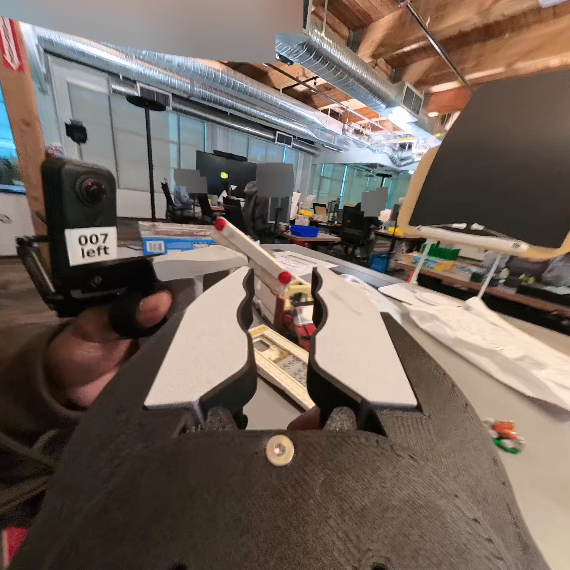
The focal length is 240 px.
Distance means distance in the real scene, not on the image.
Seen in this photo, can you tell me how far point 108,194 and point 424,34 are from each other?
4323 millimetres

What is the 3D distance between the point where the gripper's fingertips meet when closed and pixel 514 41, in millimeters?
5301

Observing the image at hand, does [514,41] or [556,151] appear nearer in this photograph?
[556,151]

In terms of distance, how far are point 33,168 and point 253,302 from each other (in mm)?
2839

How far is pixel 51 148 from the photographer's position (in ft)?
7.018

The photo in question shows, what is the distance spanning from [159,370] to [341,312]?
0.066 m

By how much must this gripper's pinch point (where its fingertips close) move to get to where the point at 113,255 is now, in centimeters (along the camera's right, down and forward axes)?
(-15.8, -1.9, 7.7)

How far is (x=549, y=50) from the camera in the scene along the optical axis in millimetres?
2936

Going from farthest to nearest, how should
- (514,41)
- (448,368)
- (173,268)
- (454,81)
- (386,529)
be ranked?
(454,81)
(514,41)
(448,368)
(173,268)
(386,529)

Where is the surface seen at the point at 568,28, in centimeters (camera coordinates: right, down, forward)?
(331.8, -300.5, 280.3)

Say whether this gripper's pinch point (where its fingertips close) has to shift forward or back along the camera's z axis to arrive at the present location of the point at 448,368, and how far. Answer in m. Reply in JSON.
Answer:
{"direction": "forward", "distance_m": 0.185}

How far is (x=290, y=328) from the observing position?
32.9cm

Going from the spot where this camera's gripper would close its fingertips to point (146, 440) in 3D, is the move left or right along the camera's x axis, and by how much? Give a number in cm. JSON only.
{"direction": "left", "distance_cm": 3.1}

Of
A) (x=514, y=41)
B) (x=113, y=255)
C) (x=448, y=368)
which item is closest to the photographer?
(x=113, y=255)

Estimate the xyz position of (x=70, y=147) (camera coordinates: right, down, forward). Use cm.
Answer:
(-402.4, -257.4, 449.3)

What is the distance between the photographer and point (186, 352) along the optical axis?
0.077 metres

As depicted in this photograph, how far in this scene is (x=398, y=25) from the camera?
3.030 metres

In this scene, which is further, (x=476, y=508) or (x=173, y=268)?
(x=173, y=268)

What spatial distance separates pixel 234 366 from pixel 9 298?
9.501 ft

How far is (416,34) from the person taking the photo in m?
2.898

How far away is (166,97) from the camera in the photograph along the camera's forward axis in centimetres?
467.9

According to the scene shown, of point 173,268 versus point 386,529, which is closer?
point 386,529

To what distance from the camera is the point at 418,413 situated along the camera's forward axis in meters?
0.060

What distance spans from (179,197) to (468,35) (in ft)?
15.882

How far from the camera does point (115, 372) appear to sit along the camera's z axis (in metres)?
0.181

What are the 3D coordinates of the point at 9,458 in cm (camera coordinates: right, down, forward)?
(-17.6, 11.1, 15.3)

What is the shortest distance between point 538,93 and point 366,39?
4.193m
